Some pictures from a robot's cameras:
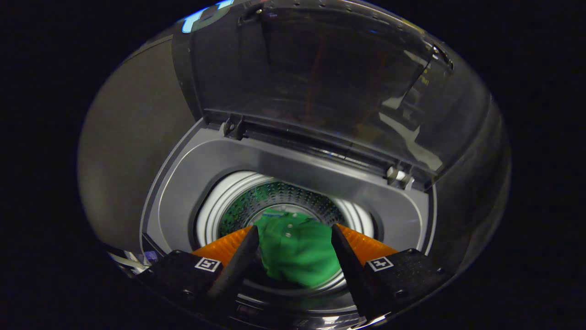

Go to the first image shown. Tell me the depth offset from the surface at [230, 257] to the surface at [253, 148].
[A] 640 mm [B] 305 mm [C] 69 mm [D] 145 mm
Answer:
D
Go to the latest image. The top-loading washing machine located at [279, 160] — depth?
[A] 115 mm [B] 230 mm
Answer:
B
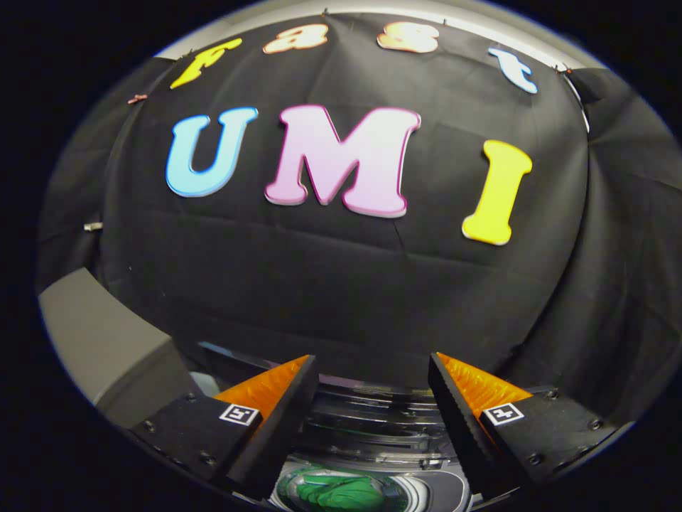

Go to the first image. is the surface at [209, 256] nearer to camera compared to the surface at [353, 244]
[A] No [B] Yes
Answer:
B
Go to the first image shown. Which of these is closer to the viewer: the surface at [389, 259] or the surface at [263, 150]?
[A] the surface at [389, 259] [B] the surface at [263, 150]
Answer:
A
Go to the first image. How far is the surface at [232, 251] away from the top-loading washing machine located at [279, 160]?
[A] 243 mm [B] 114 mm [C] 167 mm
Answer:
C
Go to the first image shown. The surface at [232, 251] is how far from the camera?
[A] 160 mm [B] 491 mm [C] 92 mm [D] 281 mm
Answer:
C
